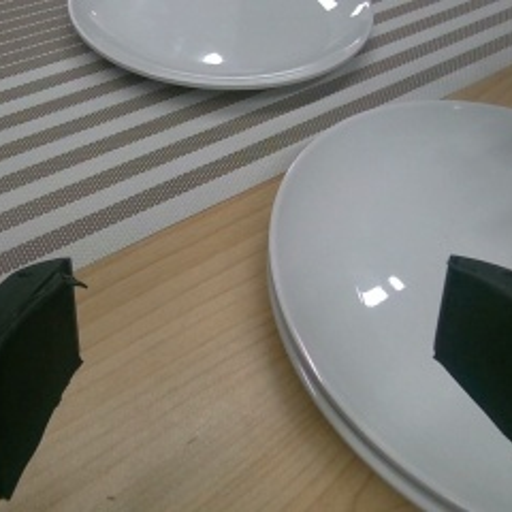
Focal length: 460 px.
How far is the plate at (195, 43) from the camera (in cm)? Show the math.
Real span ≈ 16.4 cm
Edge pixels: (88, 44), (363, 44)
Span in pixels = 363 − 88 = 275 px
Distance = focal length × real span ÷ span in pixels = 460 × 16.4 ÷ 275 = 27.4 cm
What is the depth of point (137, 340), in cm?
18.4
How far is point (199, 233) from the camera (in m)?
0.215
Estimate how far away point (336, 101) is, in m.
0.276
